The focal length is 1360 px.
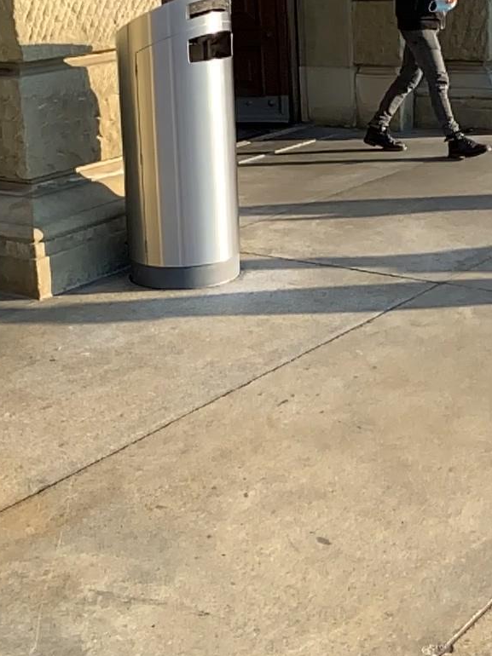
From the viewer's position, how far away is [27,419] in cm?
457

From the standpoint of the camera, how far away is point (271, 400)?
4602 mm

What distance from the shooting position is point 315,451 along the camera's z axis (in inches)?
164

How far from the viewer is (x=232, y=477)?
4030mm

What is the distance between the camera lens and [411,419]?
4.37 metres
